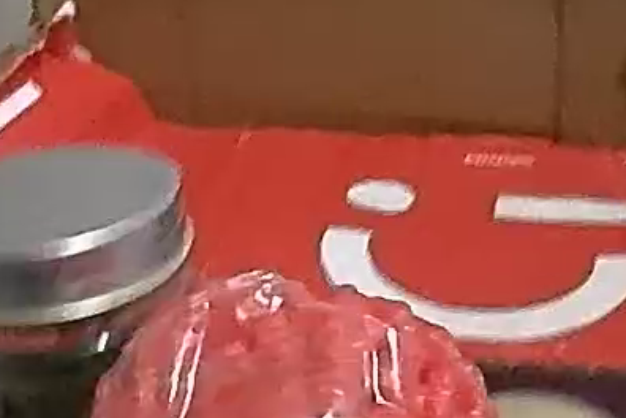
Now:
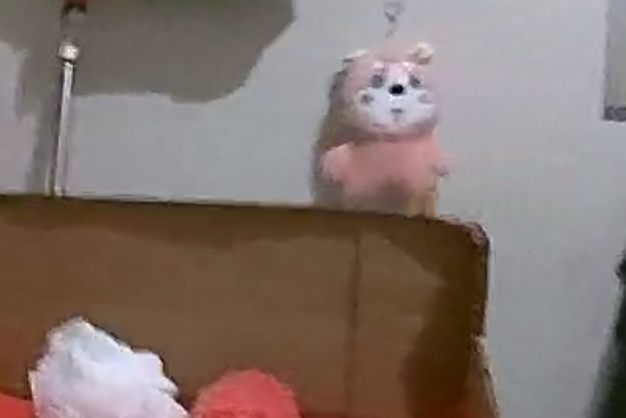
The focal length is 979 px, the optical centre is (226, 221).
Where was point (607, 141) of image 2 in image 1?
out of view
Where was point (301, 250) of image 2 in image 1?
out of view
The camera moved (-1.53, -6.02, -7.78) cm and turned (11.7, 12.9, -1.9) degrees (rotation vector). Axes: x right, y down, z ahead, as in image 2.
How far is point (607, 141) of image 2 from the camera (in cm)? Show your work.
Match in image 1: out of view, so can't triangulate
Depth by eye ~ 142.2 cm
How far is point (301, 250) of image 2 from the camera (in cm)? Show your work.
Match in image 1: out of view, so can't triangulate
Depth by eye ~ 58.3 cm
